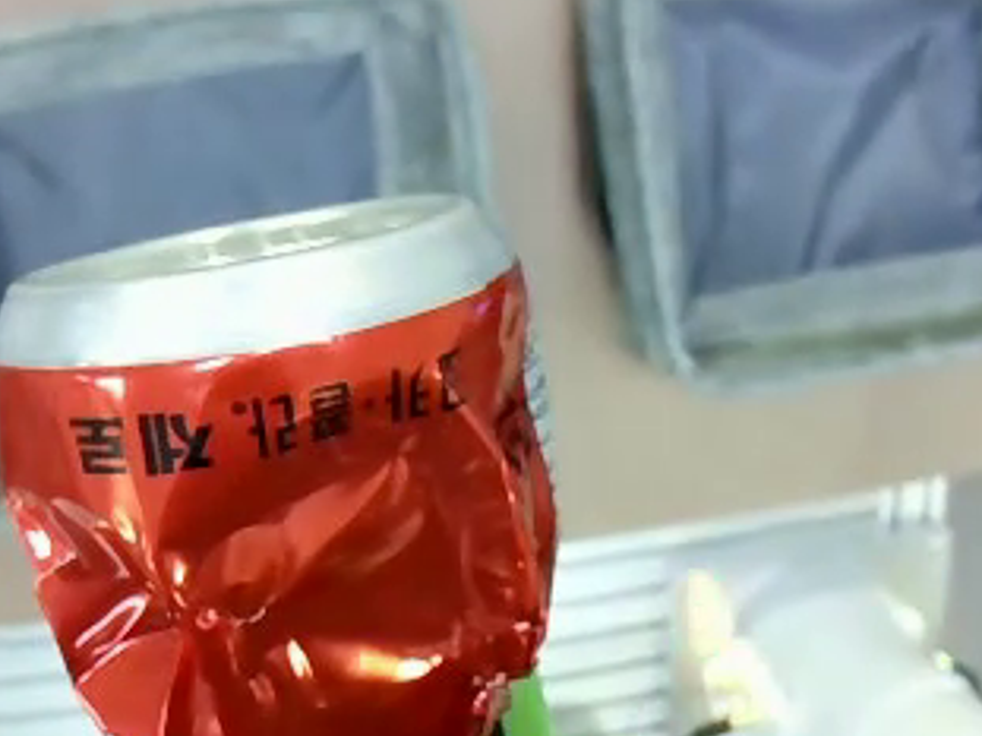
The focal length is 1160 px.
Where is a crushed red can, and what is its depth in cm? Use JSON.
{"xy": [273, 450], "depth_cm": 9.1}
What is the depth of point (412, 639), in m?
0.099
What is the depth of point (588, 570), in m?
0.805
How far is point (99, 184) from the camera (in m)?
0.551
